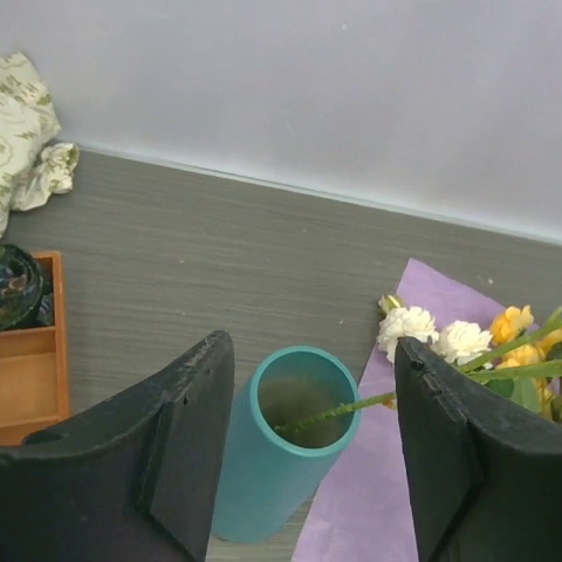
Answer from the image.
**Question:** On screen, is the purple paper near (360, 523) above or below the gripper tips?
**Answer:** below

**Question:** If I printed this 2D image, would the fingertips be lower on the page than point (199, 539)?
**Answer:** no

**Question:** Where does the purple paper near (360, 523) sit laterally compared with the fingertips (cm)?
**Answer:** 4.0 cm to the right

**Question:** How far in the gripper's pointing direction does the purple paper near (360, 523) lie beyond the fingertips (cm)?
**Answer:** 5.1 cm

